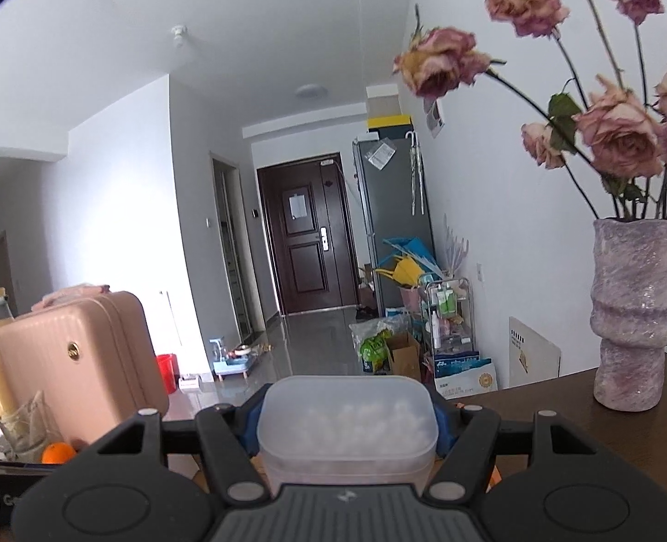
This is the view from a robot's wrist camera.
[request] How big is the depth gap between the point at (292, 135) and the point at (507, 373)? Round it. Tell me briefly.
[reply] Around 3.2 metres deeper.
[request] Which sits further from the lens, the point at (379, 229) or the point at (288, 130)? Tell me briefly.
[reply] The point at (288, 130) is further away.
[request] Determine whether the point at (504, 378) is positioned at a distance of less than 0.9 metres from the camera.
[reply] No.
